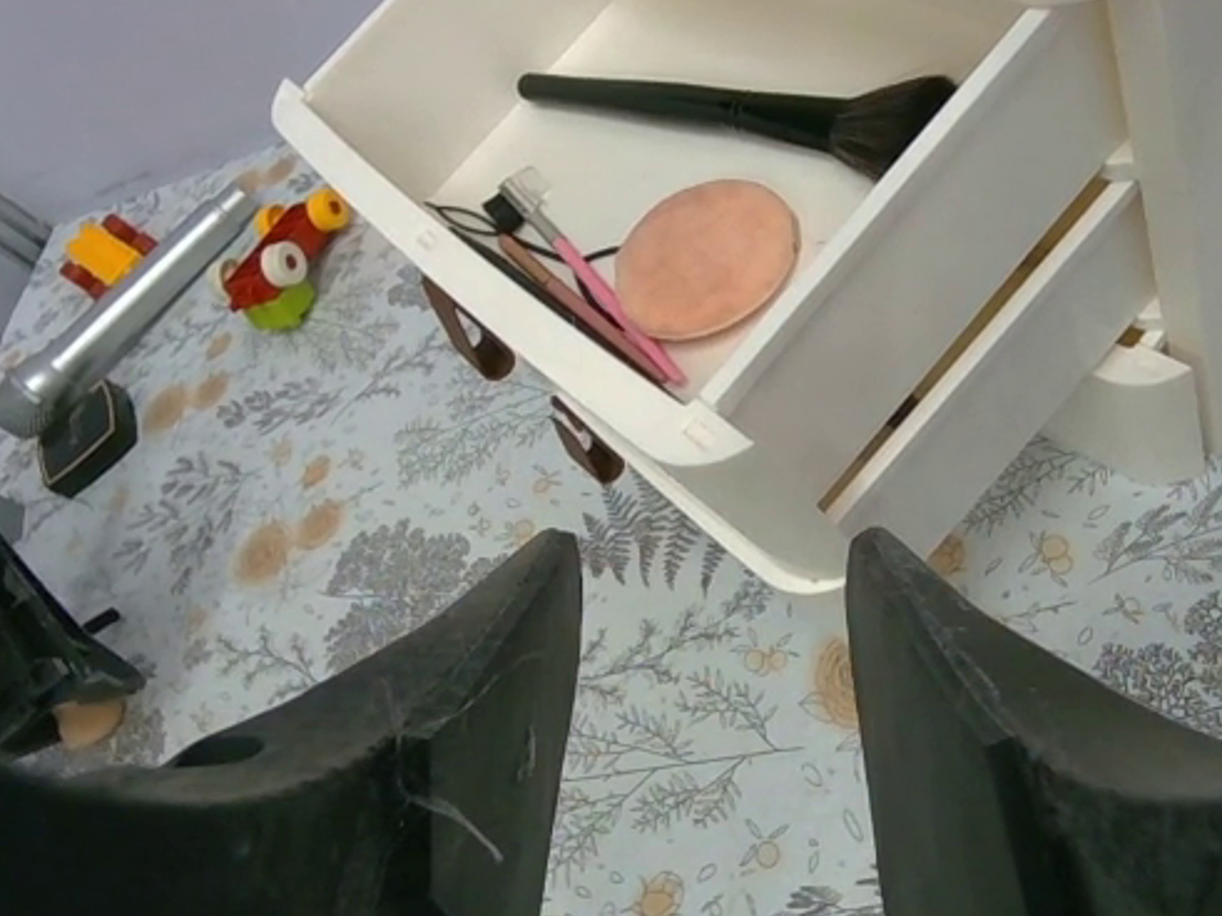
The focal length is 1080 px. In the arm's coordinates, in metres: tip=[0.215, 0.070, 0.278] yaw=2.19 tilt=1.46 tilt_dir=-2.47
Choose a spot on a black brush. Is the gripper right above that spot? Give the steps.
Black brush: pixel (864, 128)
Spot straight below the gripper: (1060, 877)
Offset right in the picture ≈ 0.005 m, ignoring height (the point only appears left of the landing spot because of the viewpoint)
Offset up in the picture ≈ 0.182 m
Picture right, in the arm's axes = (cos(yaw), sin(yaw)) = (cos(2.19), sin(2.19)) = (-0.580, 0.814)
Picture up, in the arm's axes = (-sin(yaw), cos(yaw)) = (-0.814, -0.580)
Move = offset right × picture right + offset up × picture up = 0.005 × (-0.580, 0.814) + 0.182 × (-0.814, -0.580) = (-0.151, -0.101) m
Target = tip + move = (0.215, 0.070) + (-0.151, -0.101) = (0.064, -0.031) m
Length of the move = √((-0.151)² + (-0.101)²) = 0.182 m
Lined up (within 0.02 m)? 0.182 ≥ 0.02, so no
